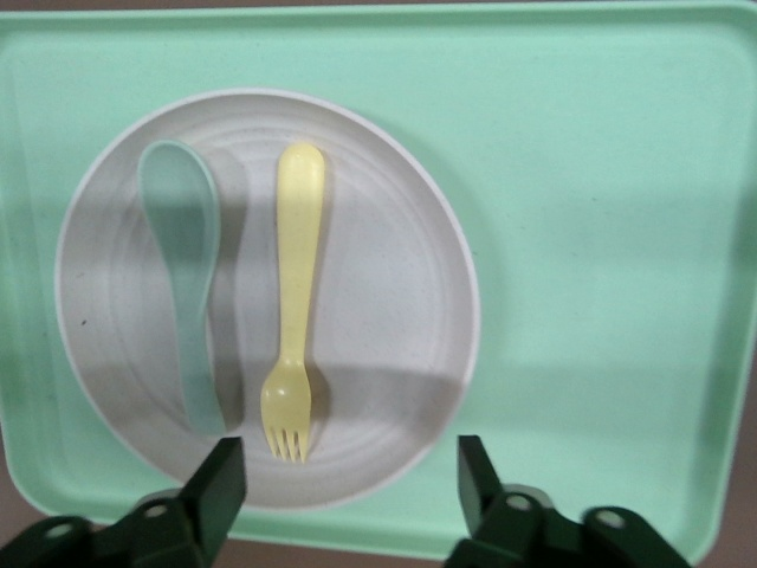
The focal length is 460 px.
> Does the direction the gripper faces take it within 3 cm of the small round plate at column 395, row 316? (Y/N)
N
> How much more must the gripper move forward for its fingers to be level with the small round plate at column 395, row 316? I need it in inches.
2.6 in
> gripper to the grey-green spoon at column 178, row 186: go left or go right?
left
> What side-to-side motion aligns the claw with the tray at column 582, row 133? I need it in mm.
100 mm right
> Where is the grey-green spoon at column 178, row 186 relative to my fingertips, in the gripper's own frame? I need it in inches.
3.1 in left, 3.9 in up, 2.1 in forward
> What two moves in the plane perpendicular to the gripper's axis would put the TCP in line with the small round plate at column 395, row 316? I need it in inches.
0.7 in right, 1.5 in up
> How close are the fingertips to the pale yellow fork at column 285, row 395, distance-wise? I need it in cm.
7.3 cm
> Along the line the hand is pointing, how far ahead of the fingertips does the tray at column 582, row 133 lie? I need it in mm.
50 mm
